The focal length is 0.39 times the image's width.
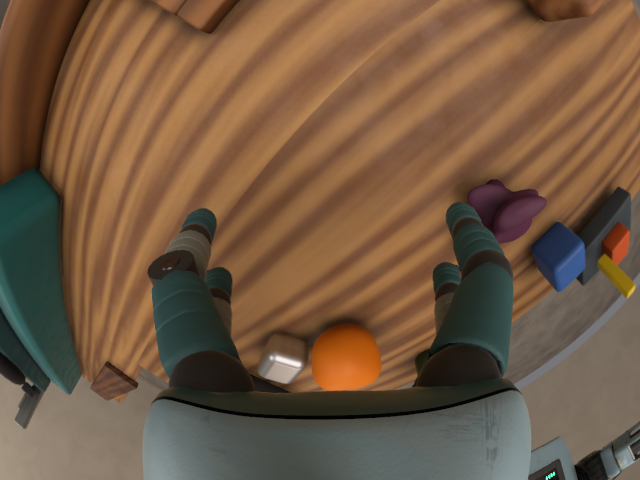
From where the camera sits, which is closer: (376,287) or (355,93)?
(355,93)

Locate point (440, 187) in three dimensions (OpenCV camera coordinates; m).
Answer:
(0.117, -0.051, 0.219)

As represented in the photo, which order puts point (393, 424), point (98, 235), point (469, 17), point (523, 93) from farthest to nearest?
point (98, 235) > point (523, 93) > point (469, 17) > point (393, 424)

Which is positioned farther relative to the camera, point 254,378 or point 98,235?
point 254,378

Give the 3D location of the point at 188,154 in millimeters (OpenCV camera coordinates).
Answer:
(-129, -84, 212)

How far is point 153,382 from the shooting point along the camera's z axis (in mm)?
2581

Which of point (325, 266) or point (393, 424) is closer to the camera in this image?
point (393, 424)

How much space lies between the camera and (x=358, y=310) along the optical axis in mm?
307

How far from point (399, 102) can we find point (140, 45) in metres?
0.261

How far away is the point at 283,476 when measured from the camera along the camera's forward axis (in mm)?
21

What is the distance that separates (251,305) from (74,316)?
584 mm

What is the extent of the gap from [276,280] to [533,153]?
1.080 ft

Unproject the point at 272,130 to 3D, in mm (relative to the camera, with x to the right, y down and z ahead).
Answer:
(-41, -95, 201)

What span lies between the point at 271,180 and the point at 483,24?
0.844 feet

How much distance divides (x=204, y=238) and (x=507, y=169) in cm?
27.5

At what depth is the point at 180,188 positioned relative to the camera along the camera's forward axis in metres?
0.231

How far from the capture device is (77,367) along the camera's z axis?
0.610 m

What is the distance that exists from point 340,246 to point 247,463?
0.240 metres

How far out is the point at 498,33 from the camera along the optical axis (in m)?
0.132

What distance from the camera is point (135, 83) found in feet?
0.557

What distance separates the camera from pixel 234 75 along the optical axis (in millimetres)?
174

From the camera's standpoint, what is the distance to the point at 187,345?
0.146 feet

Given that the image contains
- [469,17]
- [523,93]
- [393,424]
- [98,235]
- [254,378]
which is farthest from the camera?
[254,378]
